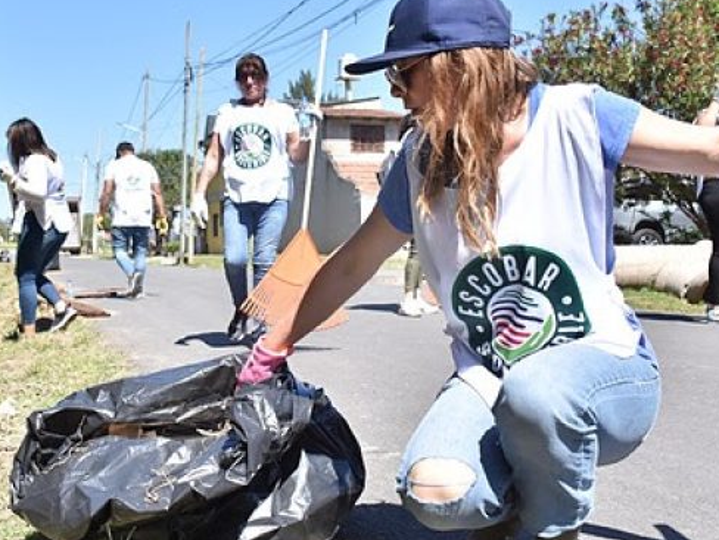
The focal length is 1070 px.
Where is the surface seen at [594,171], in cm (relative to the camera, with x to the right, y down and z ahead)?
(55, -23, 255)

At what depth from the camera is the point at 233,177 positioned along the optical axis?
6.76 metres

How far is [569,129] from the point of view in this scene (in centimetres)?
253

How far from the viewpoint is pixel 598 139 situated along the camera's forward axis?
254 cm

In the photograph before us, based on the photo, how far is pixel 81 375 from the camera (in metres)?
5.54

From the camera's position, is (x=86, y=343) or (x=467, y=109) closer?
(x=467, y=109)

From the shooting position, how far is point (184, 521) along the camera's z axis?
108 inches

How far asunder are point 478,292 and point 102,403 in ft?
3.52

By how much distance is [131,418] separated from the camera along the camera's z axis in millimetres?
2894

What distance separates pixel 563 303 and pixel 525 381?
268mm

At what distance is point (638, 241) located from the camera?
1026 inches

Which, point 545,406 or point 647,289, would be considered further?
point 647,289

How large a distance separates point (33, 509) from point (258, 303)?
2.77 m

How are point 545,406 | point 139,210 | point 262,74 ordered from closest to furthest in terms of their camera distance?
point 545,406 → point 262,74 → point 139,210

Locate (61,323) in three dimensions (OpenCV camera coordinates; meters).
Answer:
(-2.26, 0.41, 8.05)

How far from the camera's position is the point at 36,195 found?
7408 millimetres

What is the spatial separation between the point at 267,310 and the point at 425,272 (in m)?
2.47

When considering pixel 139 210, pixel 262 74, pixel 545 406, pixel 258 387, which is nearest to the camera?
pixel 545 406

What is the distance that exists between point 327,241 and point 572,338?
44198 mm

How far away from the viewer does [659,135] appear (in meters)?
2.50

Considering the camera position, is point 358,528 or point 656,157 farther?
point 358,528

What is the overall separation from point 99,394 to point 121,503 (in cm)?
44

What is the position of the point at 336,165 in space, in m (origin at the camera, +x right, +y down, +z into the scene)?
(-0.99, -4.48, 46.21)
